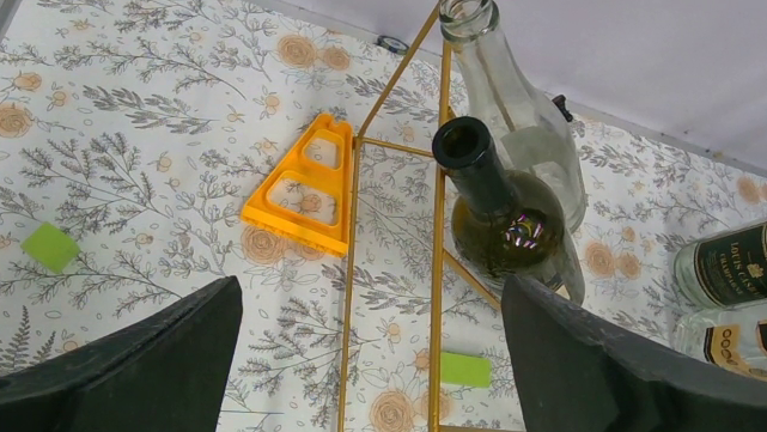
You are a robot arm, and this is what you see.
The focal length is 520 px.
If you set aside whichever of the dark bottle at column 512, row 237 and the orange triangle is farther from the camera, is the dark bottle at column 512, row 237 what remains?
Yes.
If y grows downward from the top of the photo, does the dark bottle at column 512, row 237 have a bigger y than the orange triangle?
Yes.
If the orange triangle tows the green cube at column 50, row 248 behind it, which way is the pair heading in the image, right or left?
Right.
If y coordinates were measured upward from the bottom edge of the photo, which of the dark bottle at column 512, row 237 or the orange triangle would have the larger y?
The orange triangle.
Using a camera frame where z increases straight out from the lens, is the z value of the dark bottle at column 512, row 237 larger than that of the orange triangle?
No.
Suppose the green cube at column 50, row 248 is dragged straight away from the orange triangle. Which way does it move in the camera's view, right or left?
Left.
